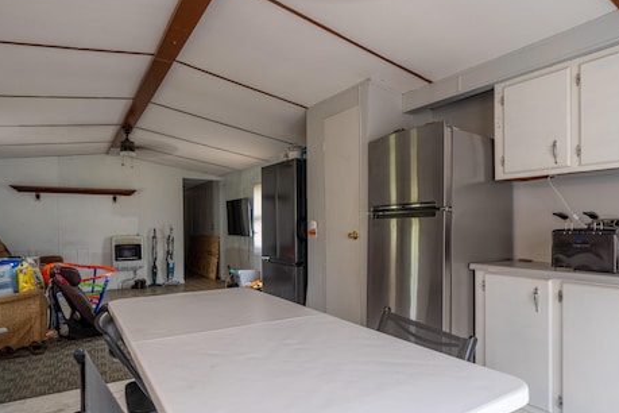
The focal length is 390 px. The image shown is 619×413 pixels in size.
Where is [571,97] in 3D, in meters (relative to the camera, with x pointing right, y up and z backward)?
(1.64, 0.68, -2.39)

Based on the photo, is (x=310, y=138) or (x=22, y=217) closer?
(x=310, y=138)

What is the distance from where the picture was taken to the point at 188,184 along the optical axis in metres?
11.5

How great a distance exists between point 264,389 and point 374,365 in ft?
1.25

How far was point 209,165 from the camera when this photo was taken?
834 cm

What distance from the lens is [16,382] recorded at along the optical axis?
3.46 m

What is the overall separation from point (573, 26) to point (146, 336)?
288 centimetres

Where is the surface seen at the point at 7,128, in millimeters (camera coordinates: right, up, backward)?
(-3969, 1007, -5593)

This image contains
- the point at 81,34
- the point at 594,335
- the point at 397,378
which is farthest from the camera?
the point at 81,34

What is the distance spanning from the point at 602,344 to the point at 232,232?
7.58 meters

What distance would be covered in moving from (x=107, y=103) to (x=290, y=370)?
15.8 ft

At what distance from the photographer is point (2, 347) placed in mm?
4146

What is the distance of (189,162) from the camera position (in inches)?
330

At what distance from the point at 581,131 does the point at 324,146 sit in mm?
2256

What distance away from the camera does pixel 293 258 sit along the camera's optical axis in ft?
14.6

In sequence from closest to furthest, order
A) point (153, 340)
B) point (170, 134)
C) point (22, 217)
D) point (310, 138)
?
point (153, 340)
point (310, 138)
point (170, 134)
point (22, 217)

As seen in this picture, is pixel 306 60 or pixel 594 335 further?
pixel 306 60

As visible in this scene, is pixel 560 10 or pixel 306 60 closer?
pixel 560 10

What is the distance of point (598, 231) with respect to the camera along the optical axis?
2190 mm

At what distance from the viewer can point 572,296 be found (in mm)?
2183

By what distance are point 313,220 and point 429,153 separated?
171cm

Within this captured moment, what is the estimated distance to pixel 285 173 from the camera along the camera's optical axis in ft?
15.4

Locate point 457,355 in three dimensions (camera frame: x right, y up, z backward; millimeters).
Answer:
(559, -561, -1418)
